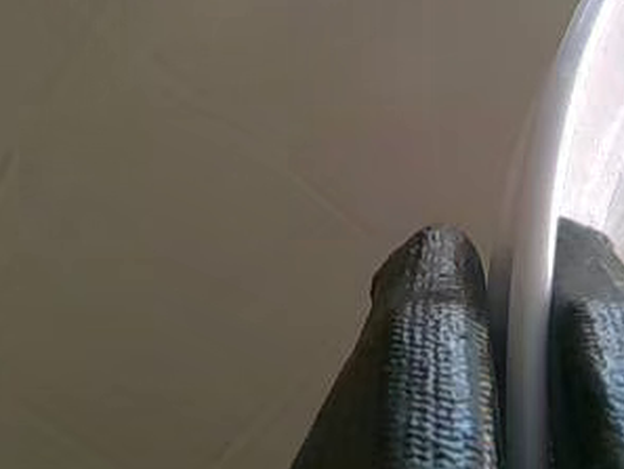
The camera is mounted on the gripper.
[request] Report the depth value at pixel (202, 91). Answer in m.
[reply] ~0.436 m.
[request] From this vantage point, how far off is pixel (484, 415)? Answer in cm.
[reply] ~6.3 cm.
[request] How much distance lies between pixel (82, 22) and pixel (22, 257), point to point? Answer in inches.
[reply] ~6.0 in.
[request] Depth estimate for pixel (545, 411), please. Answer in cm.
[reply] ~7.1 cm.
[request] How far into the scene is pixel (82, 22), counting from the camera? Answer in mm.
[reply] ~441 mm.
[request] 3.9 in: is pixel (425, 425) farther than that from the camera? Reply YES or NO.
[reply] NO.
